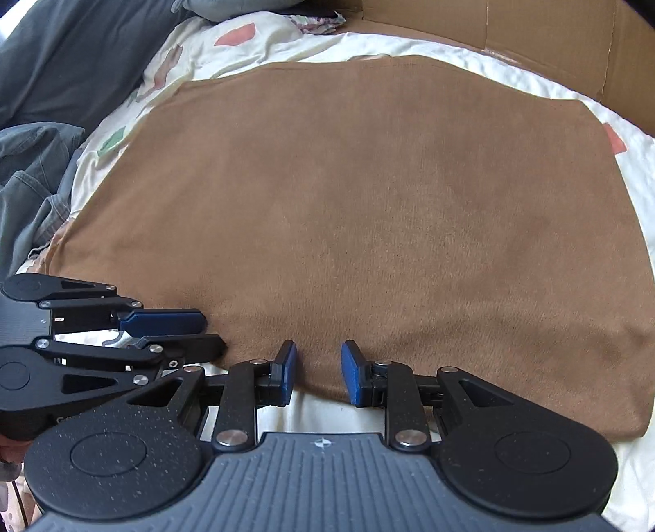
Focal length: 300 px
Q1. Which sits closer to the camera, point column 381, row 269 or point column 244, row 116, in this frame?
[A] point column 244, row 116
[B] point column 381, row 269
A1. B

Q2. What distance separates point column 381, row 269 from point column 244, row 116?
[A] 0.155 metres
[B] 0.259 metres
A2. B

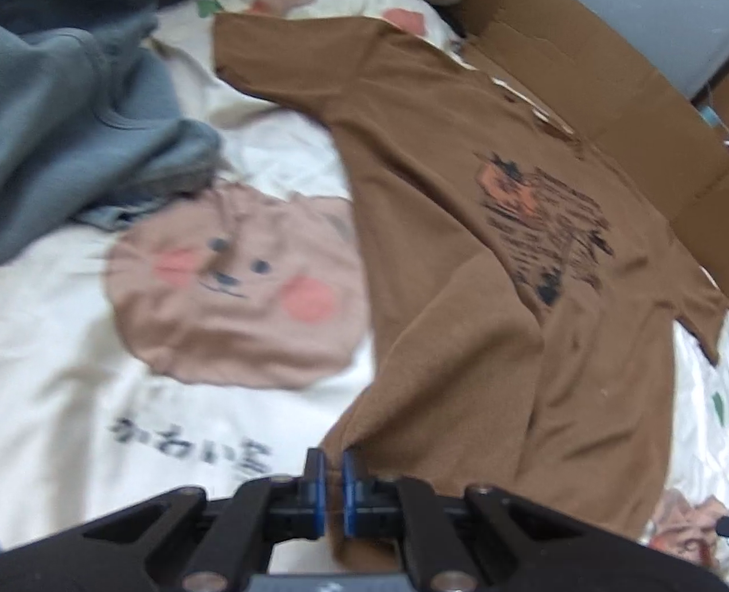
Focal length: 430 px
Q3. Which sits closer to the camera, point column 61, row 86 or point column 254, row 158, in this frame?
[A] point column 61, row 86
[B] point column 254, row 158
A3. A

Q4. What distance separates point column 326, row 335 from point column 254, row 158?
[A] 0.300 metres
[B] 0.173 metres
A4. B

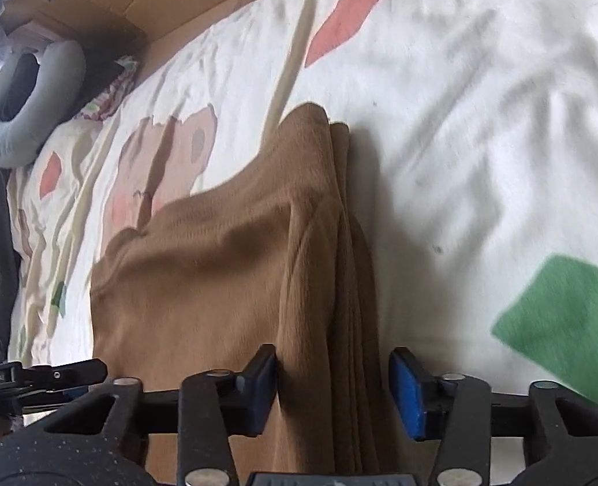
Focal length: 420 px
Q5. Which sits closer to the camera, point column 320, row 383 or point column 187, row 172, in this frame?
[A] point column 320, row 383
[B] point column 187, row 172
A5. A

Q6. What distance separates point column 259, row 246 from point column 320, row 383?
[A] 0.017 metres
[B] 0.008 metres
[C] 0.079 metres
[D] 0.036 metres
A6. C

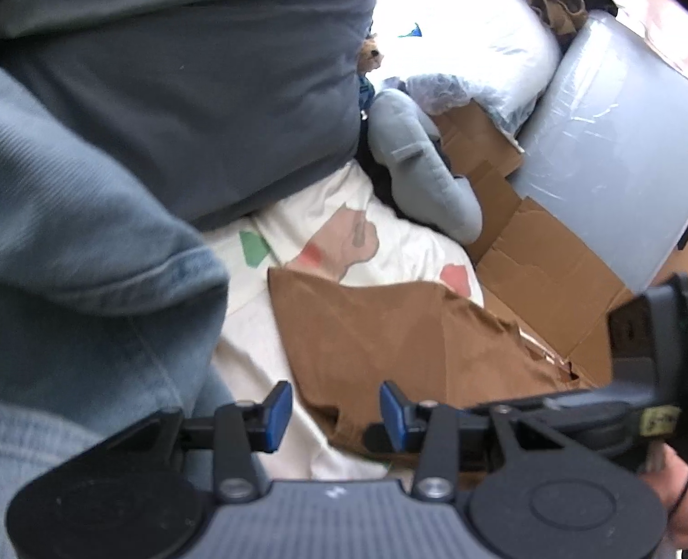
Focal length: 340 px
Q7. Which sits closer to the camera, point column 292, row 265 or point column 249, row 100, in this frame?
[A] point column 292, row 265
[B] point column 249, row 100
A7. B

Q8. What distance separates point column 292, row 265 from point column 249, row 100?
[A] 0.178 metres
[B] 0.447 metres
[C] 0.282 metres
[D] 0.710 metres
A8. A

